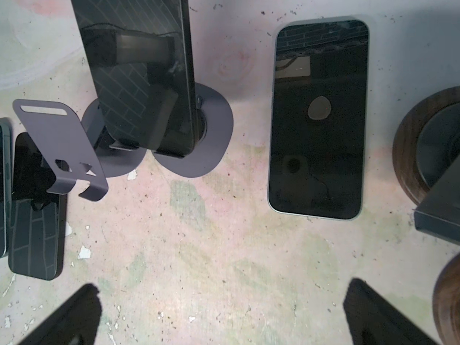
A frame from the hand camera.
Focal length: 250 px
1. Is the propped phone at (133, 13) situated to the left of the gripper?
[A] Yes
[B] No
[A]
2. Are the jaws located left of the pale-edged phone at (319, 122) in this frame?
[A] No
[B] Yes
[B]
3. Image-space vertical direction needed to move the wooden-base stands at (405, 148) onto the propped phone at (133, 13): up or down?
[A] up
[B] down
[A]
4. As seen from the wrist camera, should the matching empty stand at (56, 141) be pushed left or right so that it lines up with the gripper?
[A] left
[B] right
[B]
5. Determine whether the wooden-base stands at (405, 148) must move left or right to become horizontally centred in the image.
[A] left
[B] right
[A]
